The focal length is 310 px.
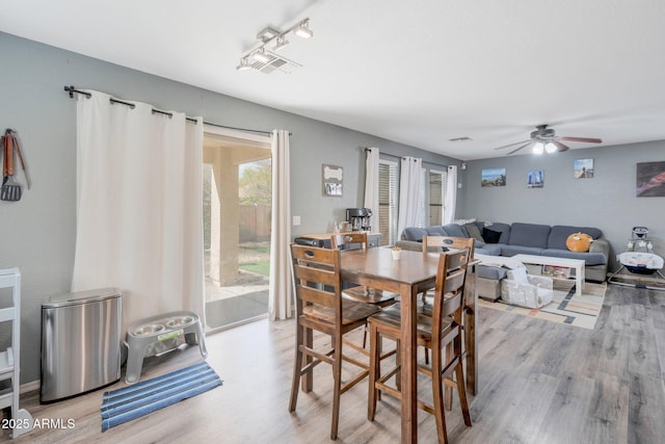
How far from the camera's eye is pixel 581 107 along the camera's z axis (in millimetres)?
3547

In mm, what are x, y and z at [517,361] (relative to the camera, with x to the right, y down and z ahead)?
(1596, 1198, 2672)

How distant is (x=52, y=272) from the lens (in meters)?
2.31

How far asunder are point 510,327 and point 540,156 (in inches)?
189

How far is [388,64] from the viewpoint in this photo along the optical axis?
8.45ft

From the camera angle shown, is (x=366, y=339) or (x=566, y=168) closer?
(x=366, y=339)

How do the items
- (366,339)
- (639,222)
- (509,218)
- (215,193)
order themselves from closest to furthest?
1. (366,339)
2. (215,193)
3. (639,222)
4. (509,218)

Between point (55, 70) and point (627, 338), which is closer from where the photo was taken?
point (55, 70)

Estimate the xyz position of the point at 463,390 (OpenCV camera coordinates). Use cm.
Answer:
(80, 102, 188)

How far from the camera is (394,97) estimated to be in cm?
333

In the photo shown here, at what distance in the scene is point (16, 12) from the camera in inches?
74.9

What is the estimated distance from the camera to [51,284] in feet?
7.58

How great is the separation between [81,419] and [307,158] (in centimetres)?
320

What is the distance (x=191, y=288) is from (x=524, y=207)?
6.95 meters

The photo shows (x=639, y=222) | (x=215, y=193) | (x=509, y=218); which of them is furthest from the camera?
(x=509, y=218)

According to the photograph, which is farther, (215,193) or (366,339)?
(215,193)

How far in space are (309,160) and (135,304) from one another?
2490 mm

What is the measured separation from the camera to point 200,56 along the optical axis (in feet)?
8.00

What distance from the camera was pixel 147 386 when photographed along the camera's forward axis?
7.58 ft

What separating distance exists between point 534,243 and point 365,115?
4.85 m

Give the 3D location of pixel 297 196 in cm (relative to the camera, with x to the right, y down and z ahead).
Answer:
(-44, -33, 394)

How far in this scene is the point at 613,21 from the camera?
1930 millimetres

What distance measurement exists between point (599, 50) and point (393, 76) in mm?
1502
